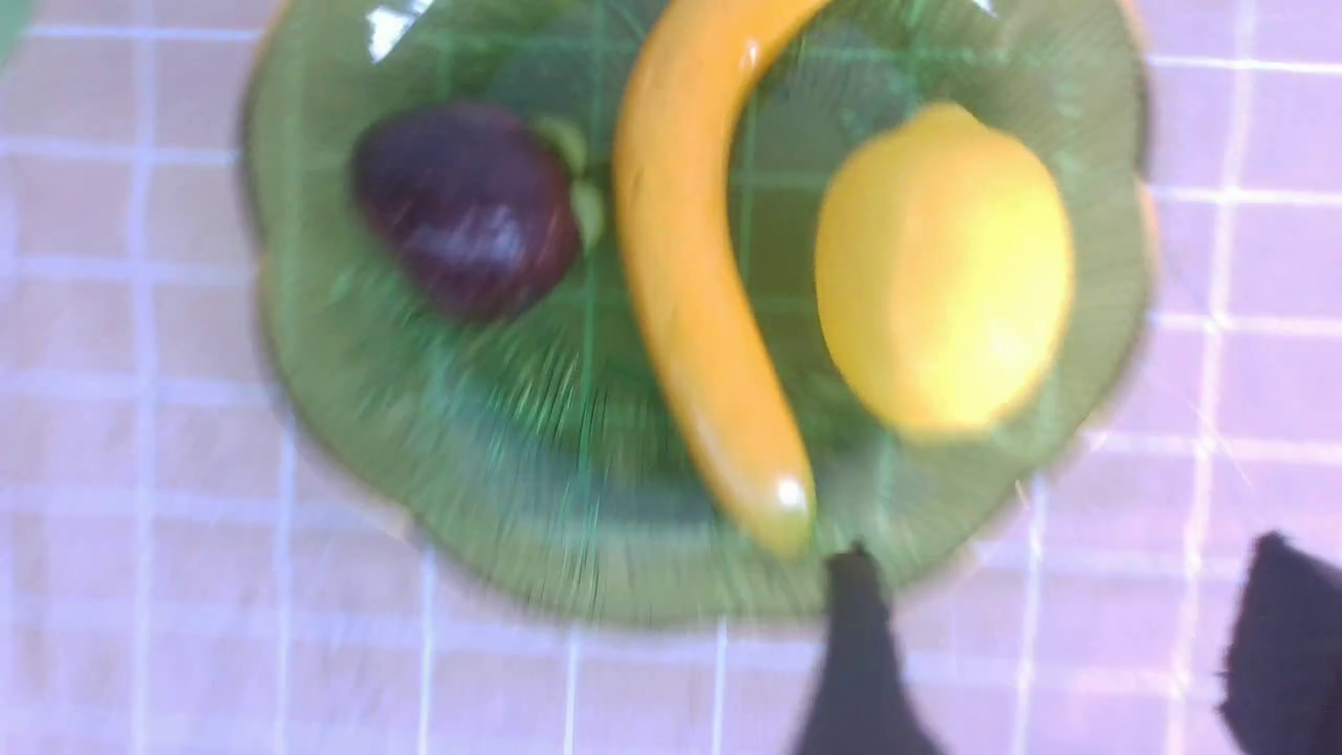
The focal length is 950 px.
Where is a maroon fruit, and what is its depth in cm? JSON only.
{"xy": [458, 176], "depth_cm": 25.2}
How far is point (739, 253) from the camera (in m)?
0.305
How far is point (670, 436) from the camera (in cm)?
31.2
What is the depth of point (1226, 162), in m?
0.299
